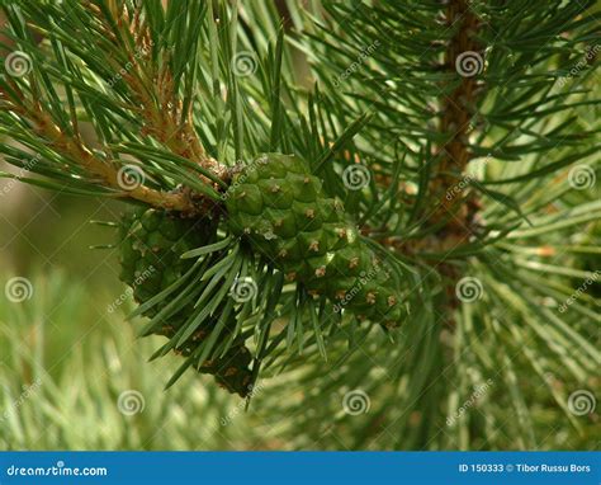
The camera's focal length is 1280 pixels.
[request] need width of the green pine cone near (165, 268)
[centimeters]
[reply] 2.3
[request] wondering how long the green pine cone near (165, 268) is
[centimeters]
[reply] 4.7
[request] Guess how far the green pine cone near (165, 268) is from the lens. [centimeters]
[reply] 28.3
